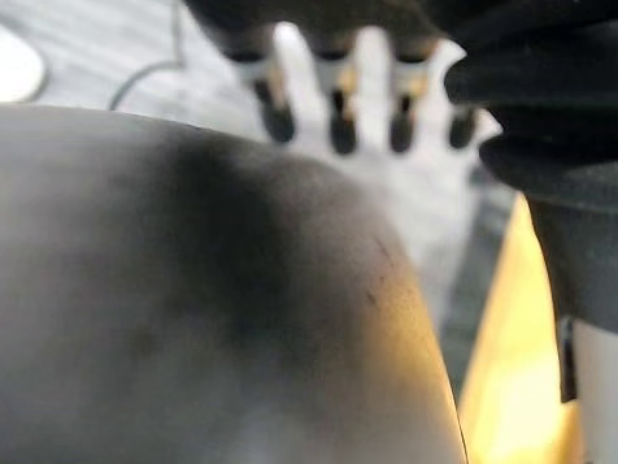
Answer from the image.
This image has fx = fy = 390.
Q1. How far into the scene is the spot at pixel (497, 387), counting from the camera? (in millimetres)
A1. 513 millimetres

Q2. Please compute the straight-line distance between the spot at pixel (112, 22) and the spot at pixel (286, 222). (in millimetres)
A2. 575 millimetres

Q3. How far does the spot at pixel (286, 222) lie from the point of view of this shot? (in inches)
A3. 3.5 inches

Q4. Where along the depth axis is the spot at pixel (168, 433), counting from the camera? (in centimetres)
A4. 7.5 centimetres

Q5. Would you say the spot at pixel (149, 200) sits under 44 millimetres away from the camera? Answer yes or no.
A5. No

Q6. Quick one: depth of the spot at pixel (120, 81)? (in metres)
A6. 0.544 metres

